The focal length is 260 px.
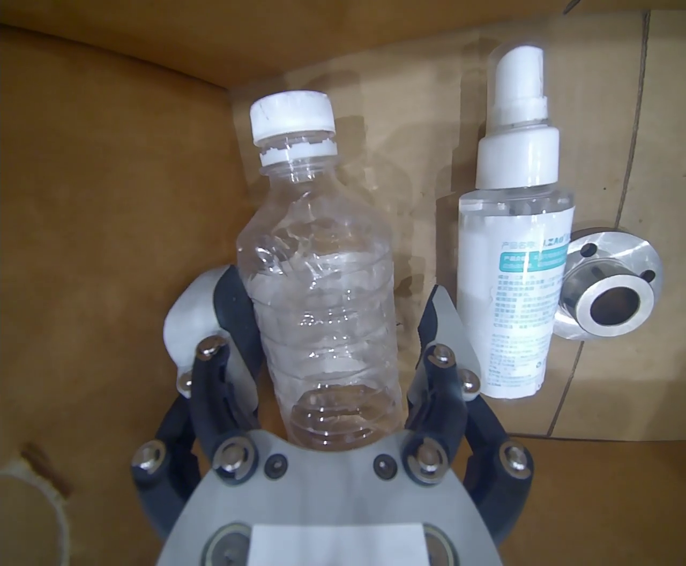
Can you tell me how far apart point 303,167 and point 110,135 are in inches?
2.65

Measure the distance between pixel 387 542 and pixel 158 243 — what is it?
0.378 feet

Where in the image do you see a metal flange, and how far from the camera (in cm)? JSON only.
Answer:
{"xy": [611, 300], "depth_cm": 10.2}

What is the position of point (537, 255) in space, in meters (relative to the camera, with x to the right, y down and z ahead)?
(0.073, -0.011, 0.089)

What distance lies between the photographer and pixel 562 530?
101 mm

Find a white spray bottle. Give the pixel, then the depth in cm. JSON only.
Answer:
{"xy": [513, 268], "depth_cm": 9.4}

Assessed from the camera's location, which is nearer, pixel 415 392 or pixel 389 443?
pixel 389 443

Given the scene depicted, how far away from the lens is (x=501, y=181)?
0.293 feet

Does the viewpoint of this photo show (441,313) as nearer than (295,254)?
No

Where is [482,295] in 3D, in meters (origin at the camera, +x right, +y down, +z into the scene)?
(0.062, 0.004, 0.105)

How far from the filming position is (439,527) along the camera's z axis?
47 mm

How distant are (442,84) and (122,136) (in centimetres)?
12.4

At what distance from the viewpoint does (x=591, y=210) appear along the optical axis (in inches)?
4.09

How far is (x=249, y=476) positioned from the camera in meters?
0.054

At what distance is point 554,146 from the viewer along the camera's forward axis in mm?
81

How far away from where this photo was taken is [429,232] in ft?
0.413

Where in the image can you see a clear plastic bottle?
(317, 279)

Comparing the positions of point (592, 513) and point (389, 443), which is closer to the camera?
point (389, 443)

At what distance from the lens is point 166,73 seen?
99 mm

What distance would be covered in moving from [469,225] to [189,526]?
12.3 centimetres
